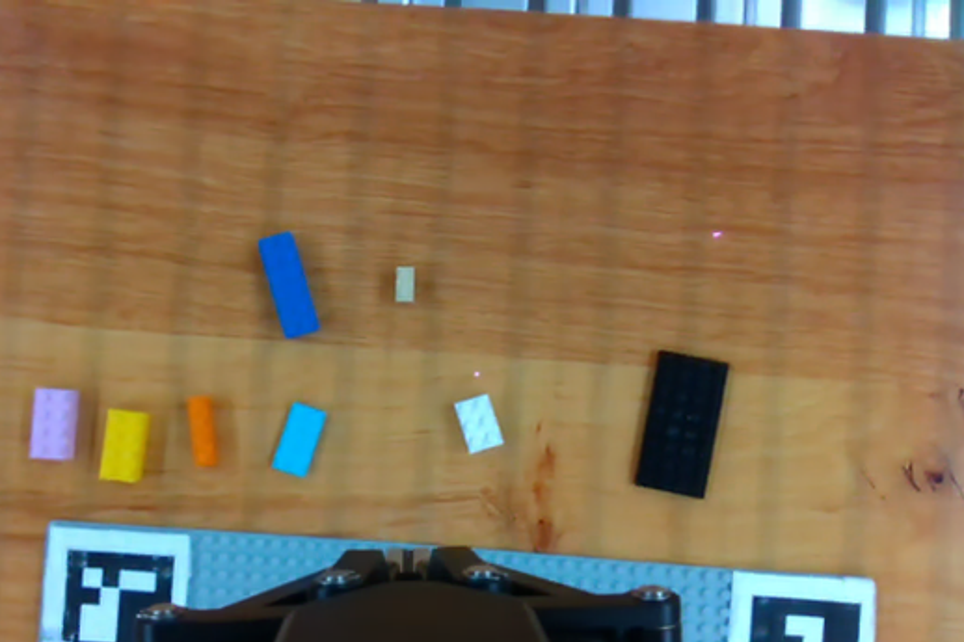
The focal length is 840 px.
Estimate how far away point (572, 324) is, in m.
0.40
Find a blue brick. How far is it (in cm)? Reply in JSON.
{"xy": [287, 287], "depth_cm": 39.0}
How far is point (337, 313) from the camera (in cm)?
40.0
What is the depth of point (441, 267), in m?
0.40
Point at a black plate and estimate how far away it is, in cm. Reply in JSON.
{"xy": [682, 423], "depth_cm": 39.1}
